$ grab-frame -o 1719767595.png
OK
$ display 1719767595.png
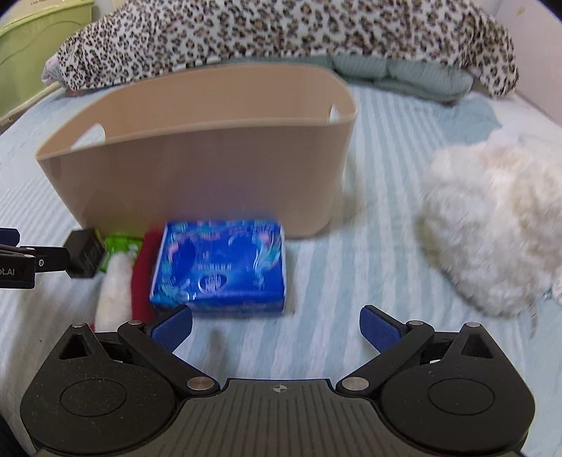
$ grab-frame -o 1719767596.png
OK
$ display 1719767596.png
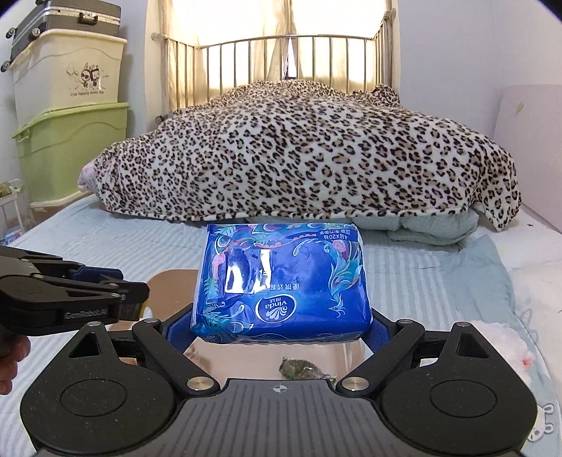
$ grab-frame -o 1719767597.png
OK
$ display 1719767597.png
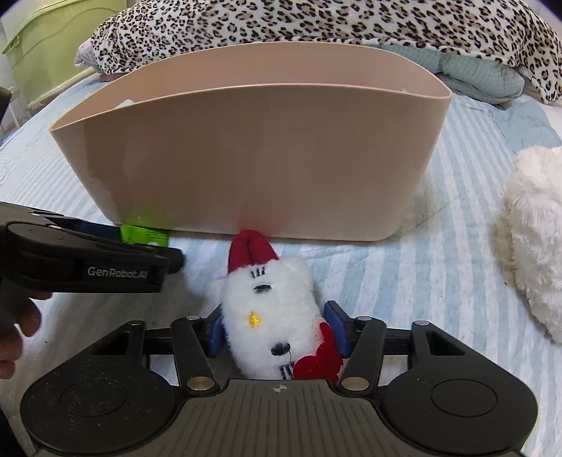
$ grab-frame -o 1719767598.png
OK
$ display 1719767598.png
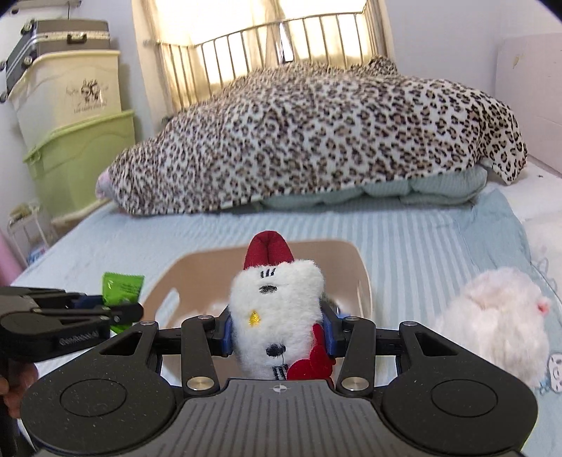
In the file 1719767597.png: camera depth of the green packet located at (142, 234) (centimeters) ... 19.4
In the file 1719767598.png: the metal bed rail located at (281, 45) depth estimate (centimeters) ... 154.7
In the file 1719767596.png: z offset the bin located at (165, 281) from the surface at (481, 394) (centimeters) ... 35.2
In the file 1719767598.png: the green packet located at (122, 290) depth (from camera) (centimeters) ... 21.3
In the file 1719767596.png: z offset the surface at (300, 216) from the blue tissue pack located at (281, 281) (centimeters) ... 57.6
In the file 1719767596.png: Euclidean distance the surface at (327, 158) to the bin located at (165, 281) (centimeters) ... 46.1
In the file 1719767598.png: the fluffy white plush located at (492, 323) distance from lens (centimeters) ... 20.9
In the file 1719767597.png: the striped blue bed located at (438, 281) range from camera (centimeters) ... 16.2
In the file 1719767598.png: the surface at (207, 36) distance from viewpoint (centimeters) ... 156.5
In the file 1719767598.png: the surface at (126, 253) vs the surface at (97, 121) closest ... surface at (126, 253)
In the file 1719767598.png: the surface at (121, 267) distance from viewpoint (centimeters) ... 63.7
